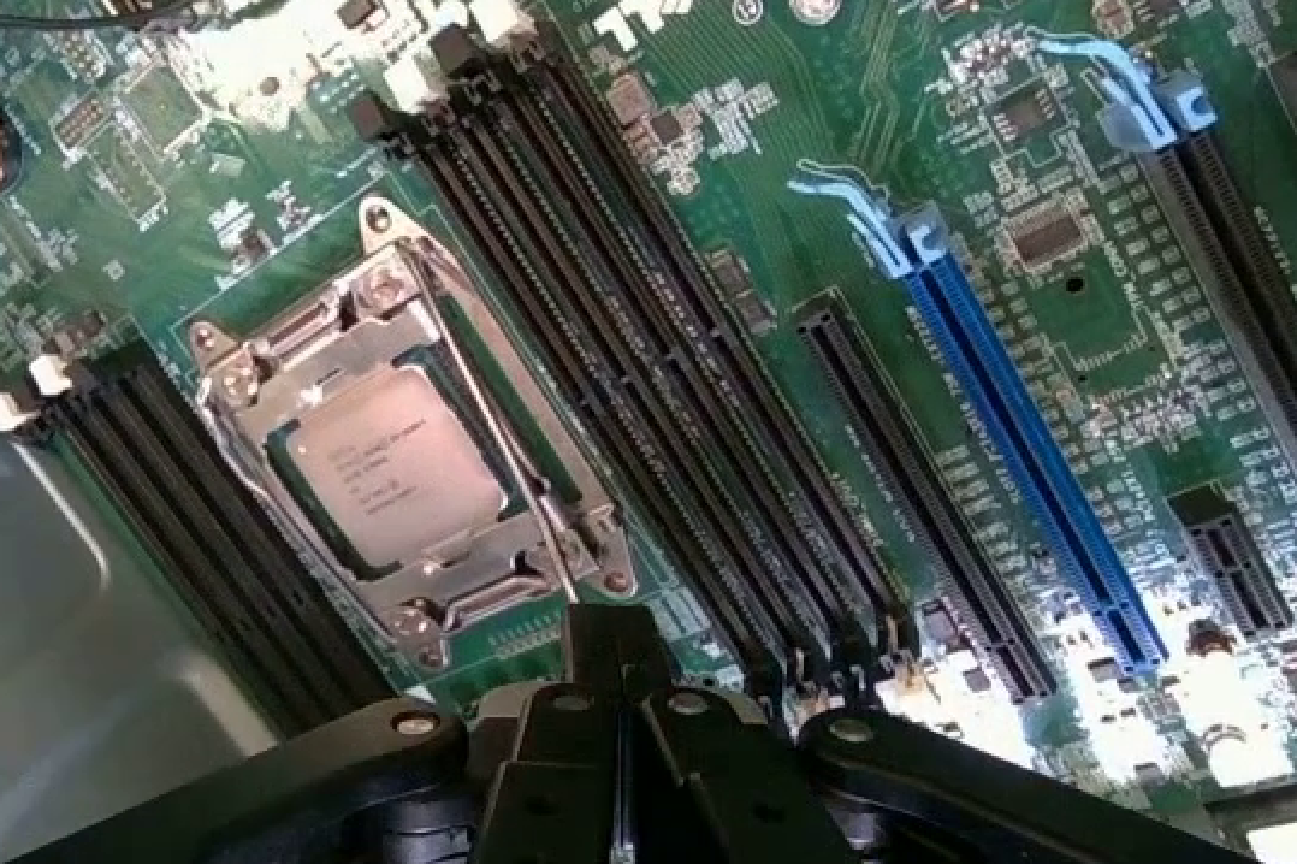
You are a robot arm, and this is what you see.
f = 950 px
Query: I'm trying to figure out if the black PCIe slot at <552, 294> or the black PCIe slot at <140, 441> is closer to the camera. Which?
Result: the black PCIe slot at <552, 294>
